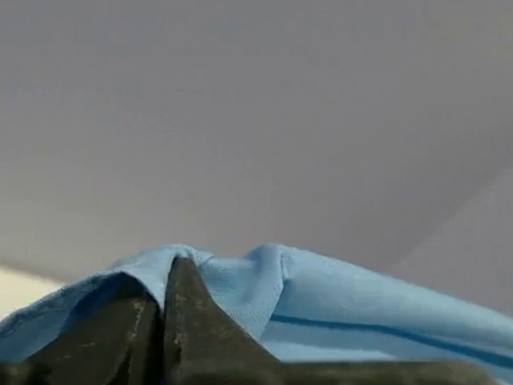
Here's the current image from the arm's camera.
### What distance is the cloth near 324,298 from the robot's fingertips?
The gap from the gripper tips to the cloth near 324,298 is around 7.3 cm.

